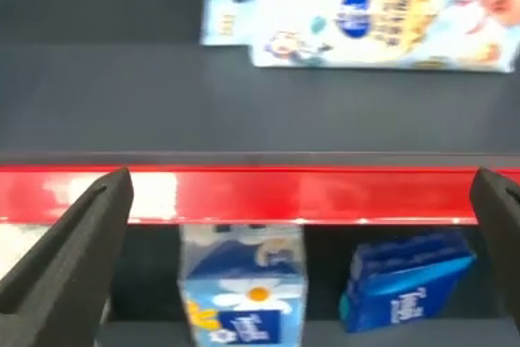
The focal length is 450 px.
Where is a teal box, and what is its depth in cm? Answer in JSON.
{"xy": [243, 260], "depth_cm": 48.2}
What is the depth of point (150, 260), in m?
0.712
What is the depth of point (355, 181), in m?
0.280
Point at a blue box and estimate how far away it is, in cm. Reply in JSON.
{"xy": [407, 269], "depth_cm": 52.9}
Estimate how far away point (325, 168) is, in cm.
27.9
